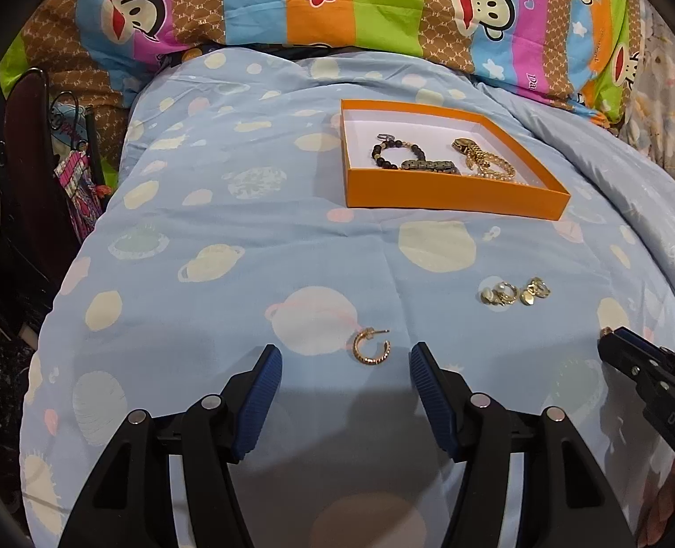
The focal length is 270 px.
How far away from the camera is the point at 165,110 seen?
39.7 cm

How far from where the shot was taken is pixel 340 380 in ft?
0.38

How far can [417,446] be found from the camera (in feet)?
0.31

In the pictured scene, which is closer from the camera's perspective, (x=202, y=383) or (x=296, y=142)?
(x=202, y=383)

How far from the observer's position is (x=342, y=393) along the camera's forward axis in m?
0.11

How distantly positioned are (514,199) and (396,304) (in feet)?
0.46

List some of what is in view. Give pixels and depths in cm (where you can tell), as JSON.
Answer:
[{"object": "orange box", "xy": [450, 196], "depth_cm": 18.3}, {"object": "light blue planet-print spread", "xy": [211, 236], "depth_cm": 17.8}, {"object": "striped monkey-print pillow", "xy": [344, 15]}, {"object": "dark bead bracelet", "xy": [391, 152]}]

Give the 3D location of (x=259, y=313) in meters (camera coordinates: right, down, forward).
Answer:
(-0.041, 0.021, 0.139)

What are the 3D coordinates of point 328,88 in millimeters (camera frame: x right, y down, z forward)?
(-16, -298, 368)

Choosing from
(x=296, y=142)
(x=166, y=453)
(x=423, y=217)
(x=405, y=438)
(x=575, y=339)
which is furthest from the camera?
(x=296, y=142)

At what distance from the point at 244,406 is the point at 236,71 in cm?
58.1

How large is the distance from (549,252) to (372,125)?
25.3 cm

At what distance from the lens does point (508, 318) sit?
13.2cm

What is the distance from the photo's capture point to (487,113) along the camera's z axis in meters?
0.37

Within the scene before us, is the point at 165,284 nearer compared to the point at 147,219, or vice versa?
the point at 165,284

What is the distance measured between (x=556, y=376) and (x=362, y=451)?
0.11 m

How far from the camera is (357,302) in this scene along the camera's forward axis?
0.14 m

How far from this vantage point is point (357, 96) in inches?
14.62
